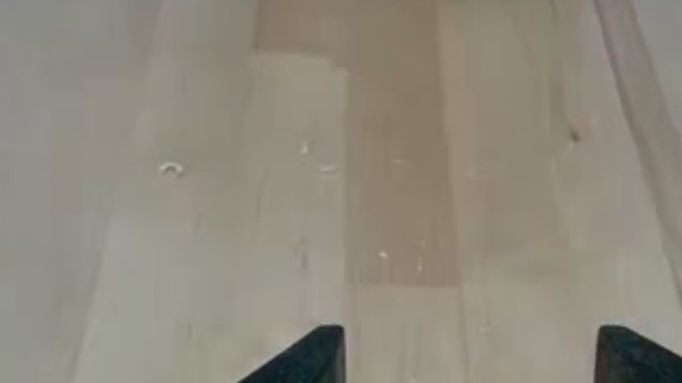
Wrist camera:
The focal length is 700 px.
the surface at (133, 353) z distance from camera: 10 in
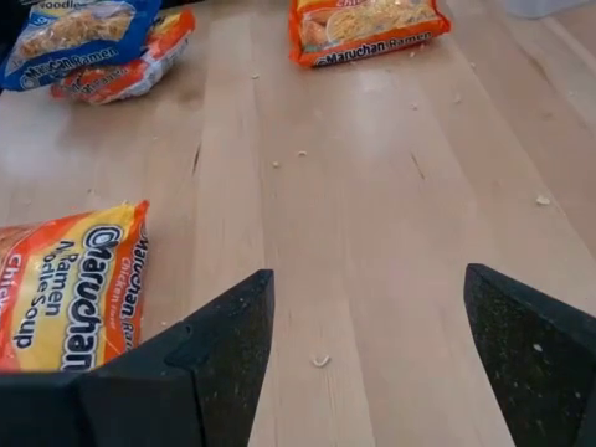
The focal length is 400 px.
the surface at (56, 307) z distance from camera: 9 in
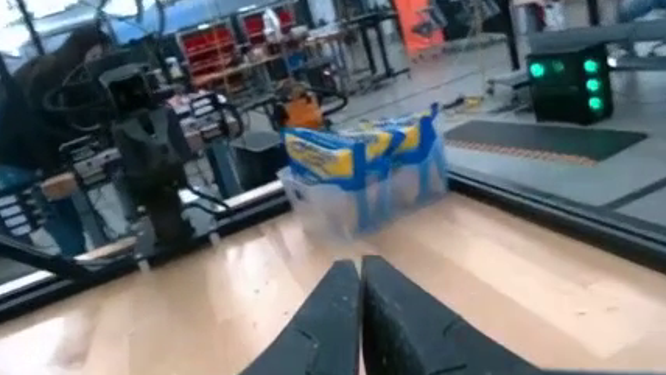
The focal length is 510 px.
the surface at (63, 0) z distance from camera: 152 in
